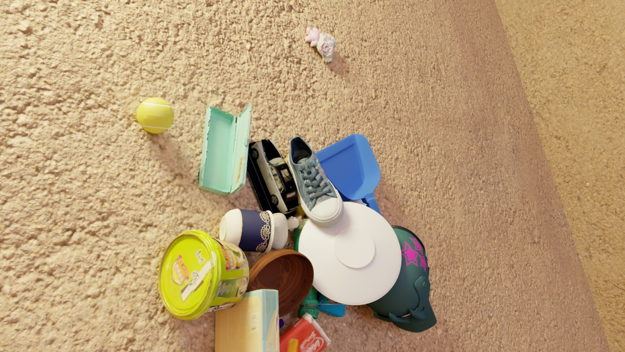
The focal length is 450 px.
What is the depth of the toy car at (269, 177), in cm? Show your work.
Opposite edges: (258, 140), (287, 216)
Actual size: about 17.9 cm
Size in the image = sqrt((287 - 258)^2 + (216 - 140)^2) = 81 px
Distance from the camera = focal length * actual size / size in the image = 450 * 17.9 / 81 = 99.4 cm
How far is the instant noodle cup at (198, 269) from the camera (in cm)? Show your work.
Opposite edges: (158, 275), (248, 275)
Actual size: about 15.4 cm
Size in the image = 248 - 158 = 90 px
Distance from the camera = focal length * actual size / size in the image = 450 * 15.4 / 90 = 77.0 cm
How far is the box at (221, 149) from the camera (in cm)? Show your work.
Opposite edges: (226, 111), (219, 194)
Actual size: about 16.8 cm
Size in the image = sqrt((226 - 219)^2 + (194 - 111)^2) = 83 px
Distance from the camera = focal length * actual size / size in the image = 450 * 16.8 / 83 = 91.1 cm
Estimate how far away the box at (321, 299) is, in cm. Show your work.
Opposite edges: (351, 200), (329, 315)
Actual size: about 26.7 cm
Size in the image = sqrt((351 - 329)^2 + (315 - 200)^2) = 117 px
Distance from the camera = focal length * actual size / size in the image = 450 * 26.7 / 117 = 102.7 cm
